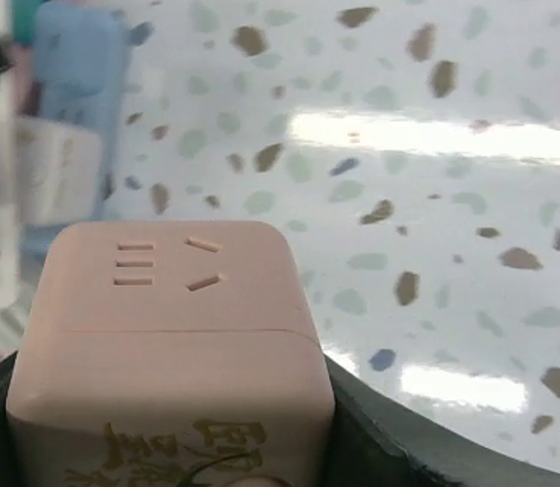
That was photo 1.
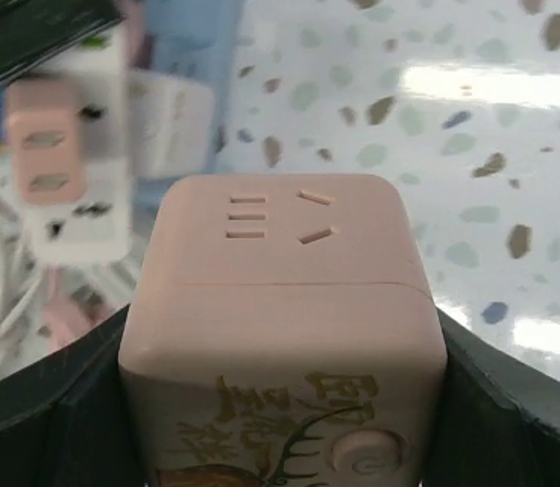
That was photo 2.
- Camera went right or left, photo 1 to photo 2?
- Left.
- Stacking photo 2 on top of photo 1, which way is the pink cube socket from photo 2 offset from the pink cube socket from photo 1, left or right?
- Right.
